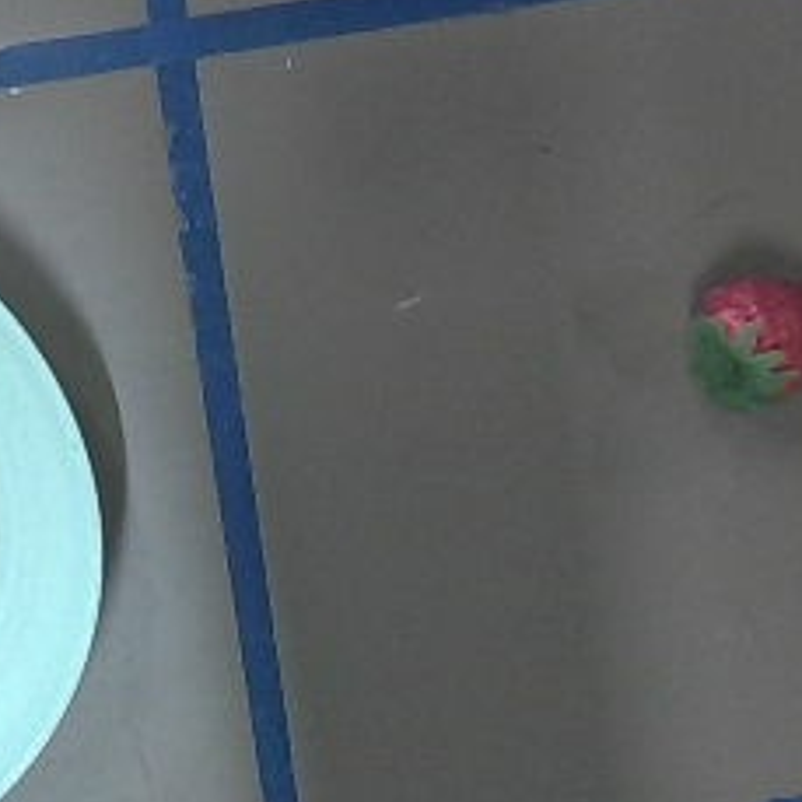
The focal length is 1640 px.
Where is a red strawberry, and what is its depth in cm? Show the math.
Position in the image: (754, 330)
Edge pixels: (756, 278), (756, 408)
Apparent size = 408 - 278 = 130 px
Actual size ≈ 3.2 cm
Depth = focal length × actual size / apparent size = 1640 × 3.2 / 130 = 40.4 cm
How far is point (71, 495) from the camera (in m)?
0.419
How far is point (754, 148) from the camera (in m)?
0.413
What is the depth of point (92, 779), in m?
0.461
